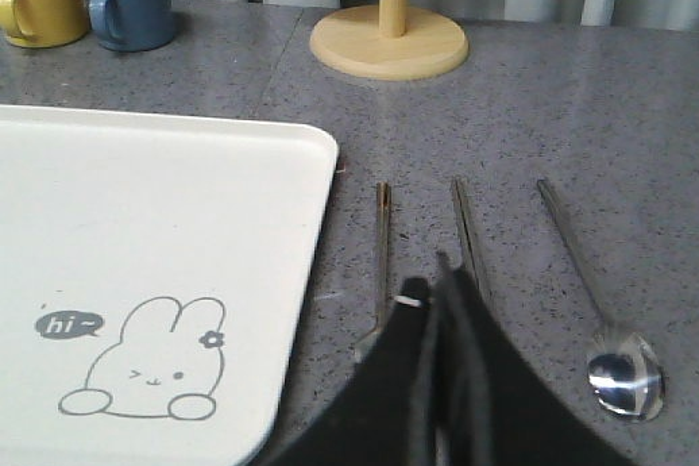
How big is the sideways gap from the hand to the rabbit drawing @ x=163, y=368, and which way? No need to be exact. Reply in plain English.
The horizontal offset in the image from the tool tip to the rabbit drawing @ x=163, y=368 is 13 centimeters left.
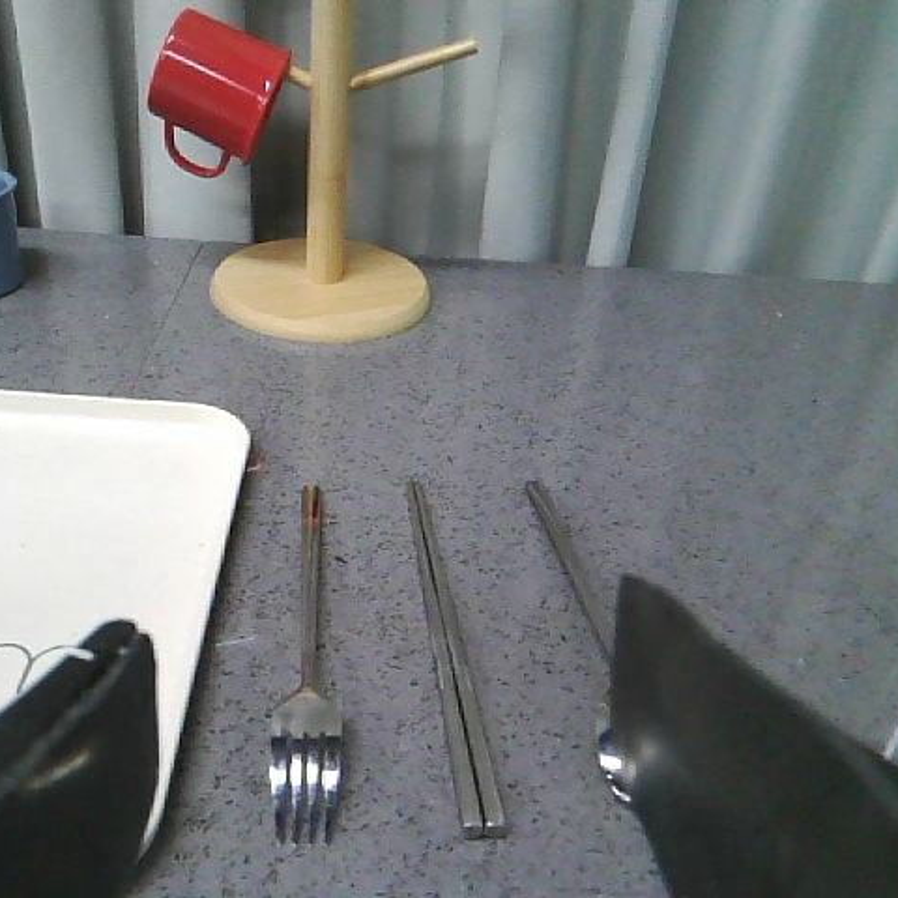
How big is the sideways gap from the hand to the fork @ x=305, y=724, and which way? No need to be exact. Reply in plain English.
The horizontal offset in the image from the tool tip to the fork @ x=305, y=724 is 3 centimeters left.
